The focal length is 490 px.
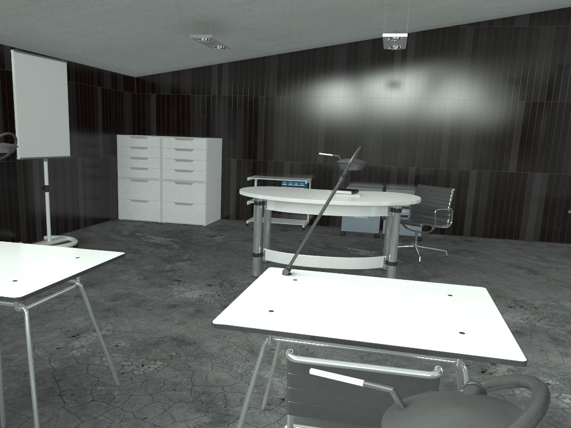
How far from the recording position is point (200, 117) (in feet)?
23.0

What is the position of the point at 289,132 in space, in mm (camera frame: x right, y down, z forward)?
(50, -1114, 6792)

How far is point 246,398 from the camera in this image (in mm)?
1698

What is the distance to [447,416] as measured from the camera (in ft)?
1.28

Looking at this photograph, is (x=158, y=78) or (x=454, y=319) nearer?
(x=454, y=319)

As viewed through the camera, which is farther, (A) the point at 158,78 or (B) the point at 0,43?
(A) the point at 158,78

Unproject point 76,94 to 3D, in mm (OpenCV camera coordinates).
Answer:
(-2474, -1413, 5842)

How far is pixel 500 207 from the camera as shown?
20.9ft

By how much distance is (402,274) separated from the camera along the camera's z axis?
15.0 ft

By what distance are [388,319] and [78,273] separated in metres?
1.23

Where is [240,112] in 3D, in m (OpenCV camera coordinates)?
(-0.63, -1.41, 6.89)

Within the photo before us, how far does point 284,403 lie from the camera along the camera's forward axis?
7.62ft

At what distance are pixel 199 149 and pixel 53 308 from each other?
11.3ft

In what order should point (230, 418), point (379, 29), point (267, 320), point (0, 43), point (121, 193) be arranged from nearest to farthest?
point (267, 320)
point (230, 418)
point (0, 43)
point (379, 29)
point (121, 193)

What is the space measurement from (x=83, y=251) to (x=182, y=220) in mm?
4366

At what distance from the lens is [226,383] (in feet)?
8.13

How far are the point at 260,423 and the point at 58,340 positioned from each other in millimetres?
1434

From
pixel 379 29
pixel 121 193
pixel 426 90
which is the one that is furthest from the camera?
pixel 121 193

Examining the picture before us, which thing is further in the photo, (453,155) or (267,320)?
(453,155)

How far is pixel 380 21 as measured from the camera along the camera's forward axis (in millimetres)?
5546

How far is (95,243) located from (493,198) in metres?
4.88

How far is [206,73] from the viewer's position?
6.92 m

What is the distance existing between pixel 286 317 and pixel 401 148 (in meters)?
5.30
